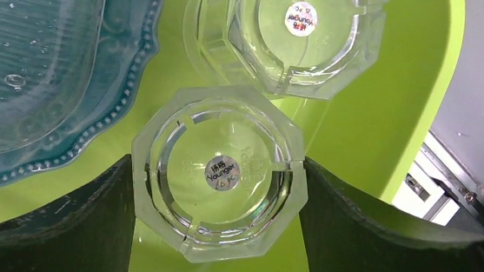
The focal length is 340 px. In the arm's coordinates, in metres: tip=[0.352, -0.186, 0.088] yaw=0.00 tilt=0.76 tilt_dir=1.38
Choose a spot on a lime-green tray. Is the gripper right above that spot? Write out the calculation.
Lime-green tray: at (365, 136)
Going straight down, the gripper lands at: (220, 167)
Error right in the picture ≈ 0.085 m
Error up in the picture ≈ 0.007 m
Picture right, in the arm's axes = (cos(yaw), sin(yaw)) = (cos(0.00), sin(0.00)) = (1.000, 0.000)
Picture up, in the arm's axes = (-sin(yaw), cos(yaw)) = (0.000, 1.000)
Move = error right * picture right + error up * picture up = 0.085 * (1.000, 0.000) + 0.007 * (0.000, 1.000) = (0.085, 0.007) m
New position = tip + move = (0.352, -0.186) + (0.085, 0.007) = (0.437, -0.179) m
Distance to move = sqrt(0.085^2 + 0.007^2) = 0.085 m
Lined up (within 0.02 m)? 0.085 >= 0.02, so no
